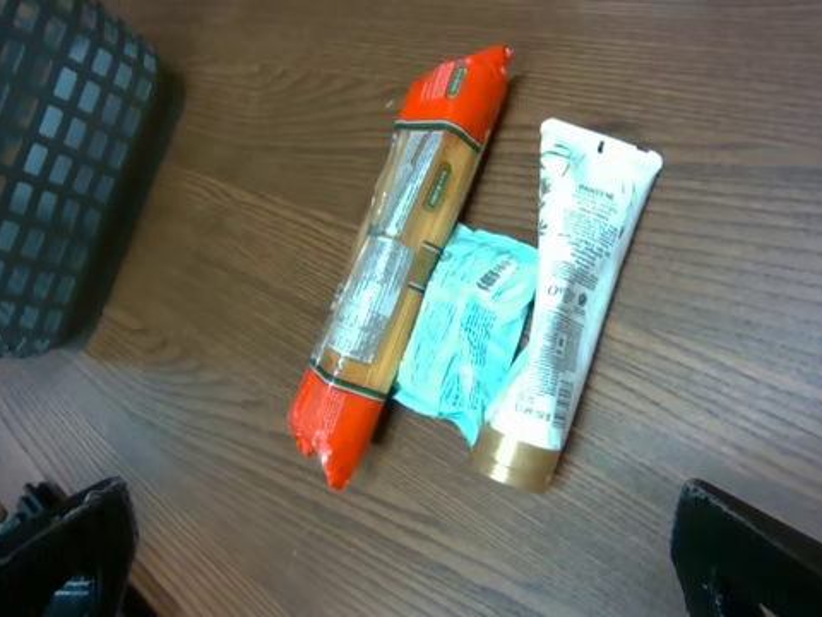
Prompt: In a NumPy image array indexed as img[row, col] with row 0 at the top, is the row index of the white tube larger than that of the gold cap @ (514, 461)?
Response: no

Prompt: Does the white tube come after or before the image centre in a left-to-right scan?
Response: after

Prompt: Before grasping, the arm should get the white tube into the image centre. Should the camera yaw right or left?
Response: right

